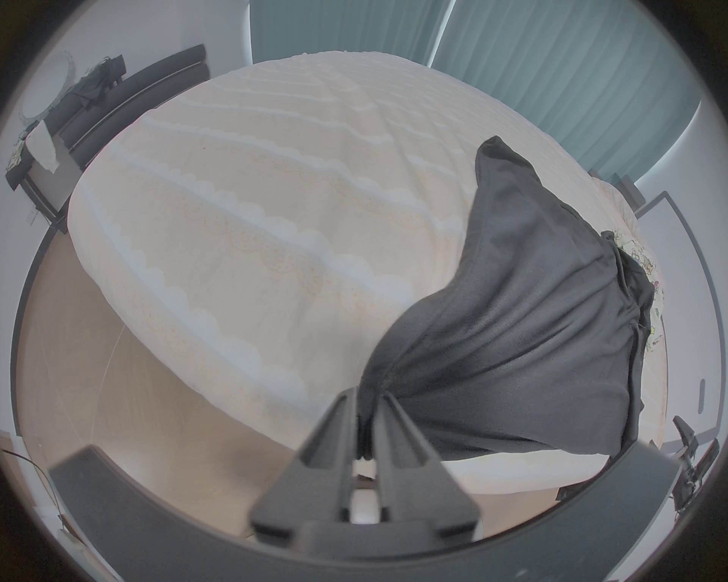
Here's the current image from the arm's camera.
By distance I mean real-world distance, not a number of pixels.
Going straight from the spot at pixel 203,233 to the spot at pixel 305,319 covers 10 centimeters.
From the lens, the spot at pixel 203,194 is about 12 centimeters away.
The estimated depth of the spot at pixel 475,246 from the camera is 14 centimeters.
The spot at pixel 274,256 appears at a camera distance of 11 centimeters.
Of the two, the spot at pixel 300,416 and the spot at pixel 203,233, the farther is the spot at pixel 203,233.
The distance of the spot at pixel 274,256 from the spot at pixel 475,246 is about 14 centimeters.
